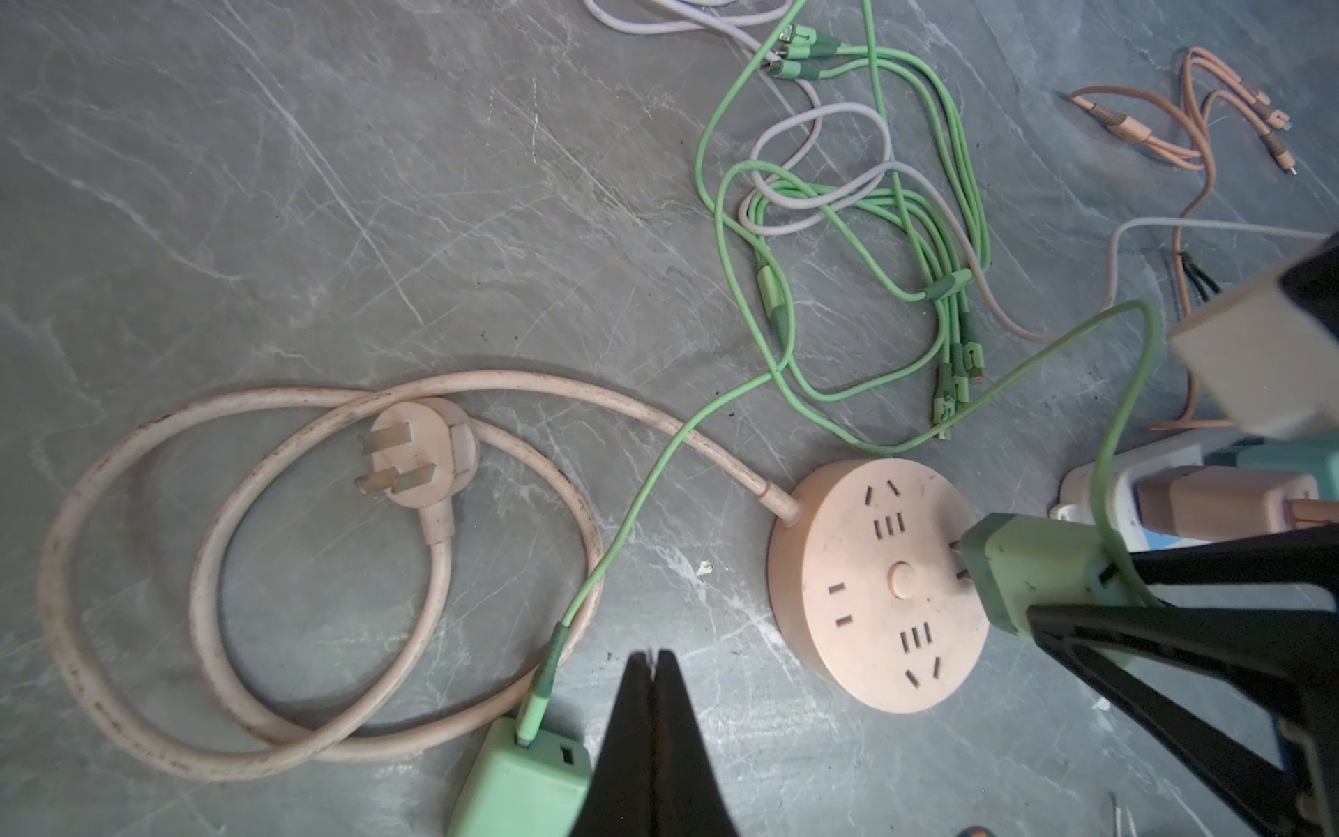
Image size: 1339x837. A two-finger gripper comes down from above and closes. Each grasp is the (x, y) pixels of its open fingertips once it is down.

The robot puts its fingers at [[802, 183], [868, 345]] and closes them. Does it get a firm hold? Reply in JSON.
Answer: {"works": true}

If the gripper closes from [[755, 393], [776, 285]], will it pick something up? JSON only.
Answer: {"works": false, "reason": "finger_hits_object"}

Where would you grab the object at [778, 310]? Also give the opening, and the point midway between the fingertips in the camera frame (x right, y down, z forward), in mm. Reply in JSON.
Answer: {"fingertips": [[722, 363], [807, 314]], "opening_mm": 54, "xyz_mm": [54, -33, 230]}

